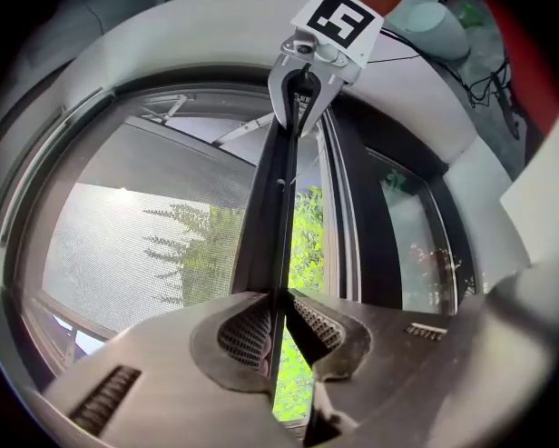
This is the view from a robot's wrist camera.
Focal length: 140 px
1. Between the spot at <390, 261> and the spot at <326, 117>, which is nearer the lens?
Between the spot at <390, 261> and the spot at <326, 117>, the nearer to the camera turns out to be the spot at <390, 261>.
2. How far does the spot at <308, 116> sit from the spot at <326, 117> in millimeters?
The 3D distance between the spot at <326, 117> and the spot at <308, 116> comes to 144 mm.
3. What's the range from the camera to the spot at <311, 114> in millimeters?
From the viewpoint of this photo, the spot at <311, 114> is 159 mm away.
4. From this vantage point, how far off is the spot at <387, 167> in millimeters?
The image puts the spot at <387, 167> at a depth of 491 mm.
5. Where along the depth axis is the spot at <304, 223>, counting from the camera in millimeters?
In camera coordinates, the spot at <304, 223> has a depth of 630 mm.
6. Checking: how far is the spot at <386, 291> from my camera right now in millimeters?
In this image, the depth of the spot at <386, 291> is roughly 129 mm.
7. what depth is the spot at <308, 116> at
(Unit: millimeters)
The spot at <308, 116> is at a depth of 162 mm.
